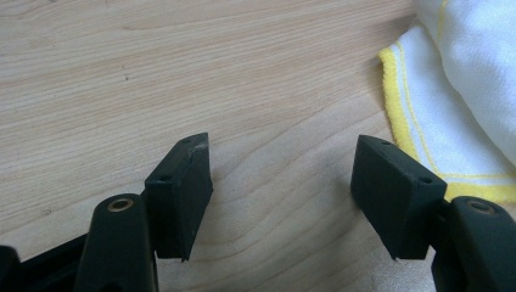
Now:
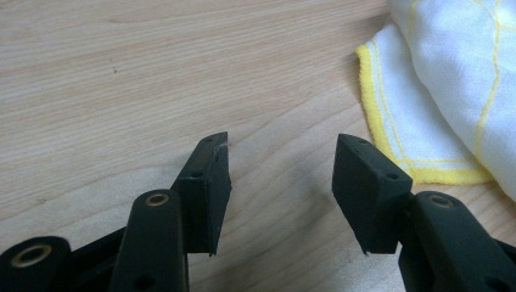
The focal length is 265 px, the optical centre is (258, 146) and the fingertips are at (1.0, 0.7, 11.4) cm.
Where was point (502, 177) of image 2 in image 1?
out of view
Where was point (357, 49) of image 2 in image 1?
[380, 52]
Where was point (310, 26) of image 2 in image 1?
[329, 29]
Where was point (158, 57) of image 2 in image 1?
[171, 64]
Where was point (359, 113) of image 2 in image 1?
[383, 122]
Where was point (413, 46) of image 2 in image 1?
[443, 49]
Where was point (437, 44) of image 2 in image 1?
[472, 45]
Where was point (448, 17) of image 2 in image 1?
[485, 16]
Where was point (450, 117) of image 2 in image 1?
[489, 126]
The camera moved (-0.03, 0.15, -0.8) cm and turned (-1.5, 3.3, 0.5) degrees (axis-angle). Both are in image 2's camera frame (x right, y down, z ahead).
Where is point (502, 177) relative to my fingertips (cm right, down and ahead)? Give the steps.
Match in image 1: out of view, so can't triangulate
Depth by eye: about 10.8 cm
Right of the camera: about 10.1 cm
Down from the camera: about 1.3 cm
Offset = (right, down, depth) - fingertips = (10.1, 1.3, 10.8) - (1.0, 0.7, 11.4) = (9.1, 0.6, -0.6) cm
Is that point where the fingertips would close? no
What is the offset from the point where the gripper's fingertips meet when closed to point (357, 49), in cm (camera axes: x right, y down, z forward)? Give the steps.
Match in image 1: (380, 52)
Lens distortion: small
With the camera's turn undone = (380, 52) rotated by (1.5, -3.3, -0.5) degrees = (362, 46)
Parallax in x = 362 - 357 = 5 px, too small to triangulate
Depth by eye: about 14.2 cm
Right of the camera = (x - centre x) * depth / focal length = (357 - 258) * 14.2 / 265 = 5.3 cm
Down from the camera = (y - centre y) * depth / focal length = (49 - 146) * 14.2 / 265 = -5.2 cm
Offset = (right, down, depth) - fingertips = (5.3, -5.2, 14.2) - (1.0, 0.7, 11.4) = (4.3, -5.9, 2.8) cm
Is that point where the fingertips would close? no
